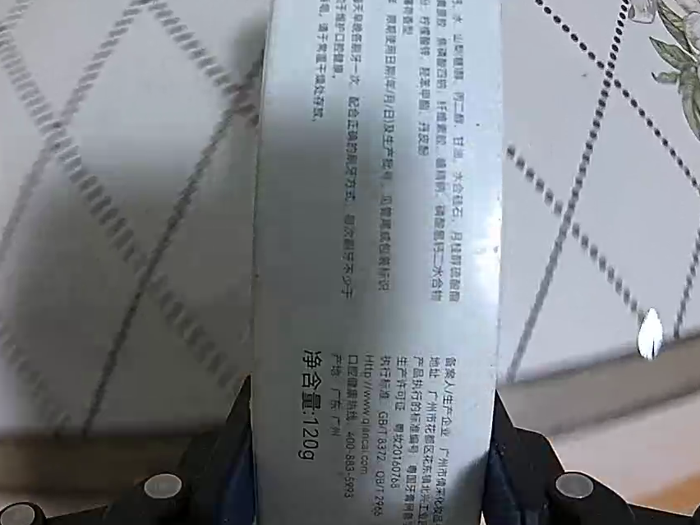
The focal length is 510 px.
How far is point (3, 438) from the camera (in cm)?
13.4
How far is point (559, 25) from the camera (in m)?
0.171
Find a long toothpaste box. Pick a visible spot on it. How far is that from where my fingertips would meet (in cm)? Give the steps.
Where the fingertips would meet: at (372, 396), depth ~ 12.9 cm
Long toothpaste box: at (379, 277), depth ~ 8.8 cm
Ahead = object depth - fingertip depth = 8.8 - 12.9 = -4.1 cm
Right of the fingertips ~ 0.1 cm
Down from the fingertips ~ -3.3 cm
Straight-line distance = sqrt(ahead**2 + right**2 + down**2) = sqrt((-4.1)**2 + 0.1**2 + (-3.3)**2) = 5.3 cm
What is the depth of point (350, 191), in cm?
8.7
